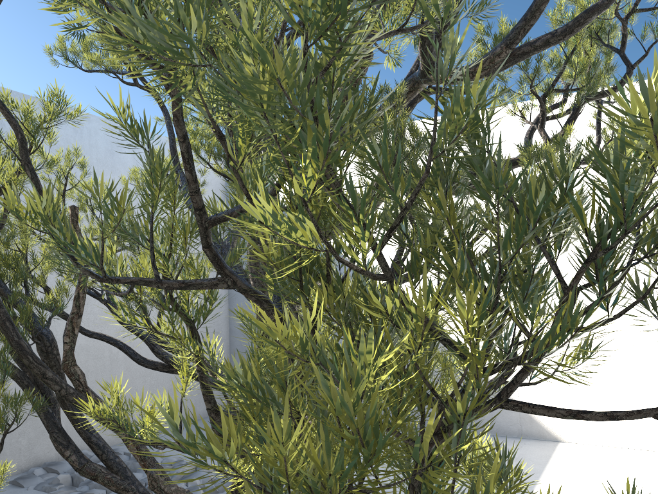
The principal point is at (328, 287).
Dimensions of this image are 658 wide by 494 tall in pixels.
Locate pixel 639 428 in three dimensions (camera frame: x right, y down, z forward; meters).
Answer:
(2.32, 1.05, 4.26)

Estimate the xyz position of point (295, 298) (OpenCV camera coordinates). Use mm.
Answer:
(-23, 7, 391)

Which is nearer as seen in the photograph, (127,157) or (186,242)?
(186,242)

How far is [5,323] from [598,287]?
3.43 ft

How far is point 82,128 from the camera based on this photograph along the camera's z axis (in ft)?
15.1

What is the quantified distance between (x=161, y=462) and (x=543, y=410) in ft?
14.2

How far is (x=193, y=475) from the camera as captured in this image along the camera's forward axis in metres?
3.81

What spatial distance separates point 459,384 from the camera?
289mm

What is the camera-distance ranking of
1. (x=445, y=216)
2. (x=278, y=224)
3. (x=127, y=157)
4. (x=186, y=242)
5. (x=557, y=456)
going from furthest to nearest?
(x=127, y=157), (x=557, y=456), (x=186, y=242), (x=445, y=216), (x=278, y=224)

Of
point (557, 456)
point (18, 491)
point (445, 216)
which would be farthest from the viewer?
point (557, 456)

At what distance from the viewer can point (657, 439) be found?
4204 millimetres

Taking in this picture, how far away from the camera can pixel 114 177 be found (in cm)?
487

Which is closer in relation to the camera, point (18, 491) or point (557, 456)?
point (18, 491)

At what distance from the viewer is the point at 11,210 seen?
1.24 feet

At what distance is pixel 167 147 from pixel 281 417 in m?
5.44

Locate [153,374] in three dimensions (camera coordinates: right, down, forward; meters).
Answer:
(-1.60, 0.78, 5.19)

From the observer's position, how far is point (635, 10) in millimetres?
1615

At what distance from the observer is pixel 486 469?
40 centimetres

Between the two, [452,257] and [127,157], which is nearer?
[452,257]

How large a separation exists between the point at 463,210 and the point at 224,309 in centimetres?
590

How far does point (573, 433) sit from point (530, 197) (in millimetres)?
4729

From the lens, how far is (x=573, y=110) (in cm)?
168

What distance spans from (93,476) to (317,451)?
4.17 feet
